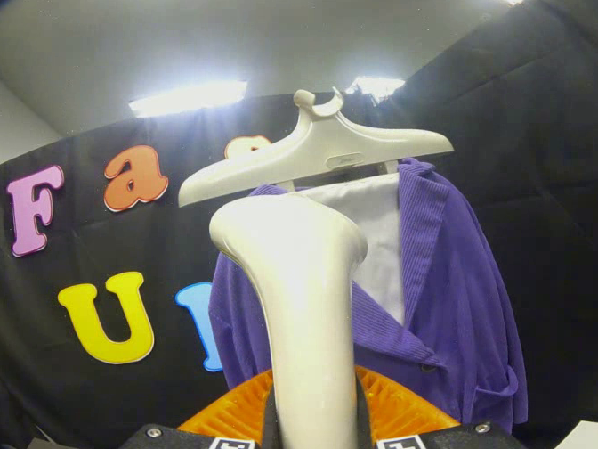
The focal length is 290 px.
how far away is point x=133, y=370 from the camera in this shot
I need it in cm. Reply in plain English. It's roughly 66.4 centimetres from the lens.
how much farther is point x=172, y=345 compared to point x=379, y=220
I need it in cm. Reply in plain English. Point x=172, y=345 is 40.2 centimetres farther back.
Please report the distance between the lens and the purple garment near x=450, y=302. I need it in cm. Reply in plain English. It's about 30.7 centimetres away.
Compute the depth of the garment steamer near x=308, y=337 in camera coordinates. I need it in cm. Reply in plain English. Somewhere near 10.8 centimetres.
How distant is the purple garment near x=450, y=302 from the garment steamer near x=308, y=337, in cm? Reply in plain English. About 27.3 centimetres, straight-line.
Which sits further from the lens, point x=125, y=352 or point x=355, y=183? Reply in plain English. Looks like point x=125, y=352.
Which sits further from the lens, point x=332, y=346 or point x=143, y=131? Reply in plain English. It's point x=143, y=131.
